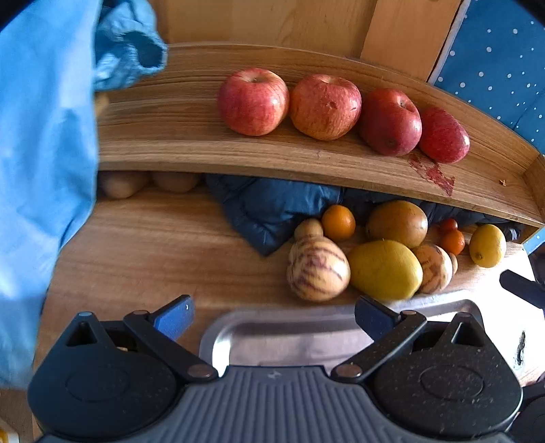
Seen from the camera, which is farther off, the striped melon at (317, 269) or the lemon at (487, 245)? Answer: The lemon.
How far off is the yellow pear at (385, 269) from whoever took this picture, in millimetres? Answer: Estimated at 194 mm.
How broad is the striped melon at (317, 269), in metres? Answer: 0.050 m, roughly.
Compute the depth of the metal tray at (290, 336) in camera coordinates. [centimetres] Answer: I'd estimate 19.6 cm.
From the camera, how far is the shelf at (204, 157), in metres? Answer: The depth is 0.200 m.
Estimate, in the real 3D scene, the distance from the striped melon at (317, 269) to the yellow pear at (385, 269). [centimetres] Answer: 6.1 cm or so.
